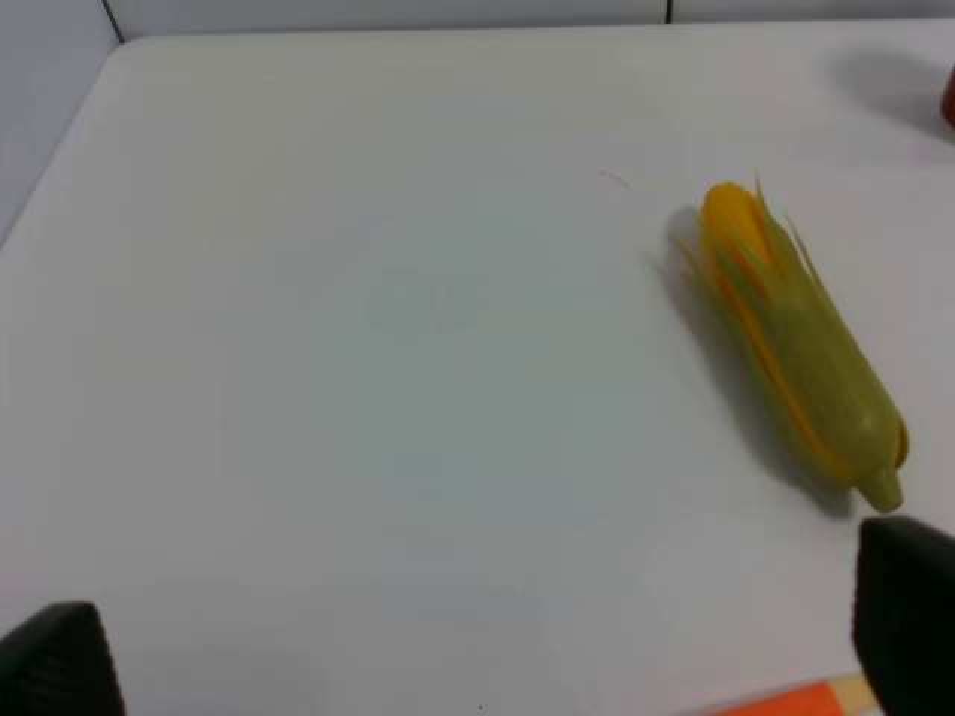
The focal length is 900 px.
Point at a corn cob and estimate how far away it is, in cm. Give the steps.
Pixel: (799, 351)
Edge pixels: (753, 377), (843, 325)
Span in pixels = √((843 − 753)² + (377 − 325)²) = 104 px
Physical span ≈ 4.8 cm
Depth = focal length × physical span / span in pixels = 900 × 4.8 / 104 = 41.5 cm
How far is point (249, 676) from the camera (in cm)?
36.3
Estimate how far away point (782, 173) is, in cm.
55.6
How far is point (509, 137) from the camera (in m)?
0.59
